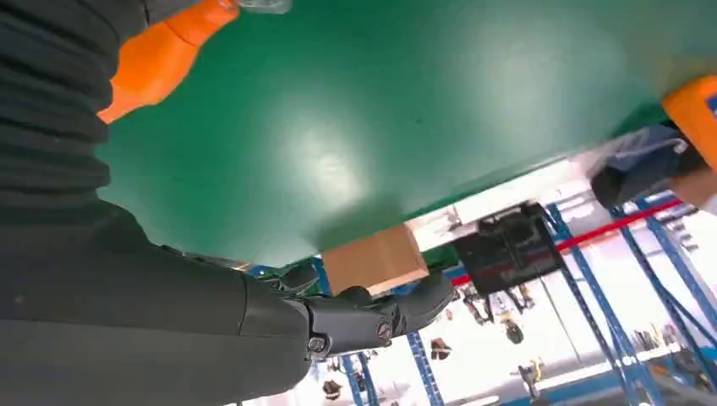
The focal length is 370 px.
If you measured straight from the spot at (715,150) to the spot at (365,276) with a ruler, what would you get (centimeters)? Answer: 64.4cm.
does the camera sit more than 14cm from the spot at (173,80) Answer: Yep.
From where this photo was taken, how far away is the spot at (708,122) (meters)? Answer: 0.555m.
